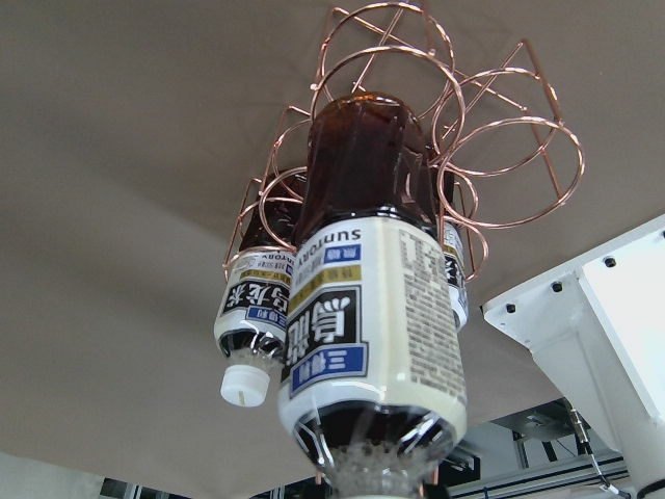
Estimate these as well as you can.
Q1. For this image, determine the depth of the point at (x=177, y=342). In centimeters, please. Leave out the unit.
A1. 67.4

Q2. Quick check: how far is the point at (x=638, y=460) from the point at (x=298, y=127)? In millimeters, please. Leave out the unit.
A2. 431

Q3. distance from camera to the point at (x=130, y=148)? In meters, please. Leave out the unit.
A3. 0.426

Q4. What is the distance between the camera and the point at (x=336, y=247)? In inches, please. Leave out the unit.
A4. 7.2

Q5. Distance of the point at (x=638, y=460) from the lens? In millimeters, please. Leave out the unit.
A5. 440

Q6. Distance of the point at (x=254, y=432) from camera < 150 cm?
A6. yes

